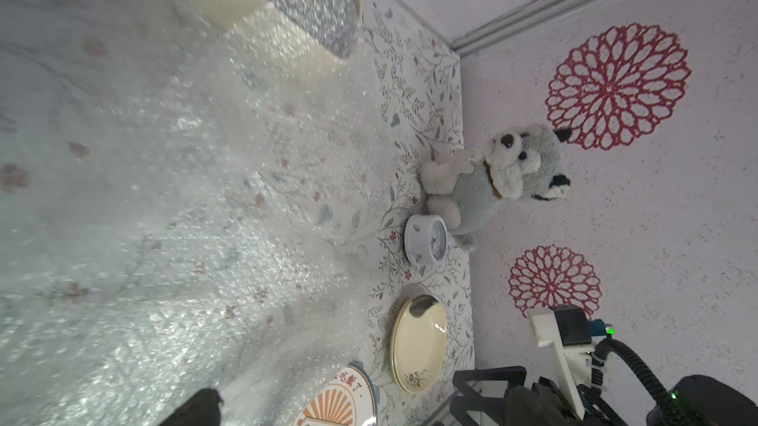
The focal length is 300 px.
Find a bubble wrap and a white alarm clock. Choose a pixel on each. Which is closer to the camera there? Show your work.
Bubble wrap: pixel (185, 278), depth: about 25.9 cm
White alarm clock: pixel (427, 237), depth: about 49.4 cm
Comparison: 25.9 < 49.4
Answer: bubble wrap
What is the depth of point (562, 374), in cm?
27.4
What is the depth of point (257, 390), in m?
0.304
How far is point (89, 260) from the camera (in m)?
0.214
